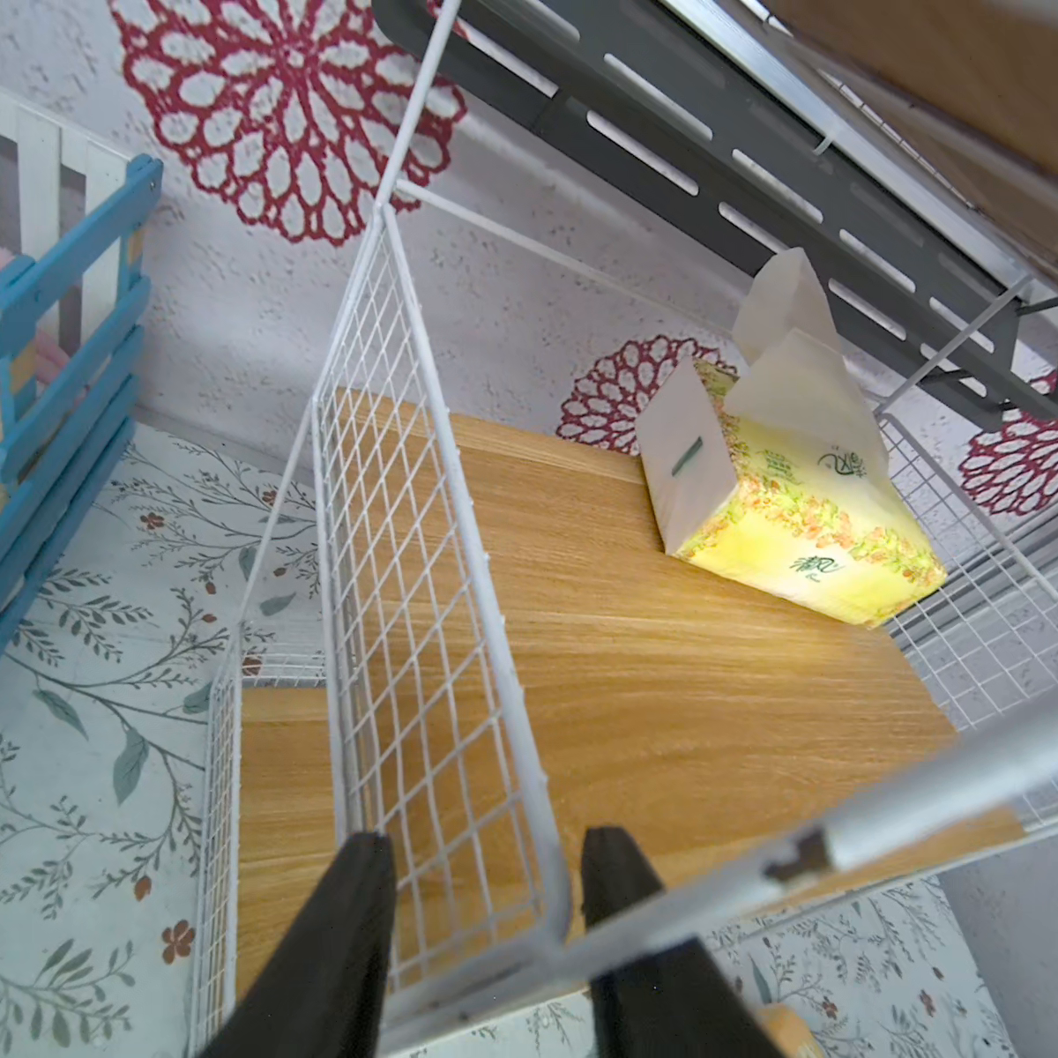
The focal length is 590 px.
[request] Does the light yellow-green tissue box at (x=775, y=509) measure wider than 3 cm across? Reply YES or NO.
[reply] YES.
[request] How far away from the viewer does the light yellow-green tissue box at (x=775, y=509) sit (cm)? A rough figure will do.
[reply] Around 23 cm.
